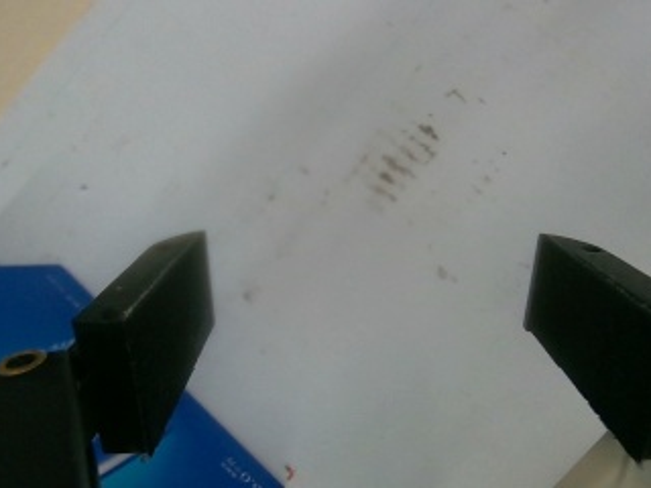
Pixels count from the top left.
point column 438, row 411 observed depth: 32.0 centimeters
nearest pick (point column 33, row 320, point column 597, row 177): Point column 33, row 320
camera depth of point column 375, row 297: 32.4 centimeters
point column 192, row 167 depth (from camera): 33.5 centimeters
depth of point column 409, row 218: 32.2 centimeters
